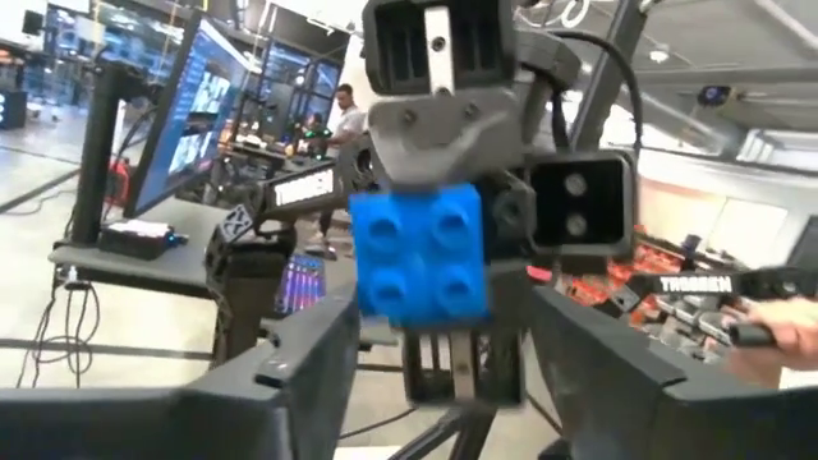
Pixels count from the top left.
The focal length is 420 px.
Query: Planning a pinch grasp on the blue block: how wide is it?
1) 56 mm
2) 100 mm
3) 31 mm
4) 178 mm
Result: 3
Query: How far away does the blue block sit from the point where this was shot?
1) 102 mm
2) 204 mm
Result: 1
